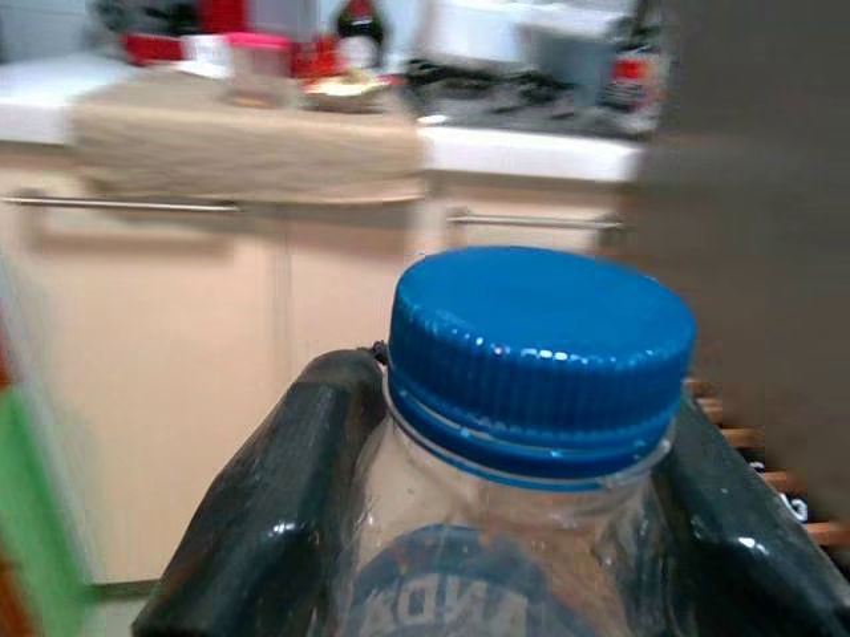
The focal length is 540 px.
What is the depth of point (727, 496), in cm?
6.2
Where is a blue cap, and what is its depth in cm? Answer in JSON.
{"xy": [543, 337], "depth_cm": 5.7}
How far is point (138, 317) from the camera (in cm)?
61.5
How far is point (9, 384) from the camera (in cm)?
63.3
